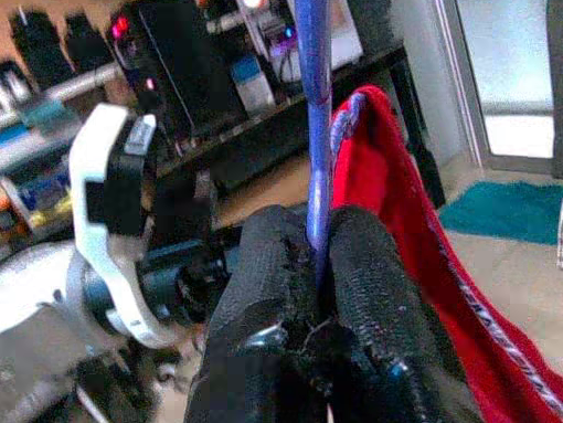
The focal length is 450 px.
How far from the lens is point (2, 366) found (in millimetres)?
238

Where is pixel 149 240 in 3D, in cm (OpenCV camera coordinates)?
(-6.9, 1.5, 23.3)

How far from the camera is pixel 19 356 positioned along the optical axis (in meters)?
0.241

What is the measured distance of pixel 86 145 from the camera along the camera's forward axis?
18.8 cm

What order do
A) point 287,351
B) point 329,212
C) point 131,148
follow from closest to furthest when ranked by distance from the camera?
point 287,351, point 329,212, point 131,148

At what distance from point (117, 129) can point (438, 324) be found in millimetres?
171

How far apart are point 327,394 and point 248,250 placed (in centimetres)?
2.5

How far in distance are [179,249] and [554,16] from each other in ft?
4.044

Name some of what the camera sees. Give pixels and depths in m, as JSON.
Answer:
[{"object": "purple bar", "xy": [314, 86], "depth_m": 0.064}]

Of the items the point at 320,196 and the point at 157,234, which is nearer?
the point at 320,196

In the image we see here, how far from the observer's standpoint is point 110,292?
0.723 ft

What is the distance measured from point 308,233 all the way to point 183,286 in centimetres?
15.8

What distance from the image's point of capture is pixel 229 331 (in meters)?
0.063

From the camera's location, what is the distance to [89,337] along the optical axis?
249 millimetres

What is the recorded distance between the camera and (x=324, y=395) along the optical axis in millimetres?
62

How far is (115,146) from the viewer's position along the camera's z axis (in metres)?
0.191

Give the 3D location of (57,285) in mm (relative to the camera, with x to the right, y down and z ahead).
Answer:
(-119, 39, 238)

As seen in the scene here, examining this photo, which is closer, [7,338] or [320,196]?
[320,196]
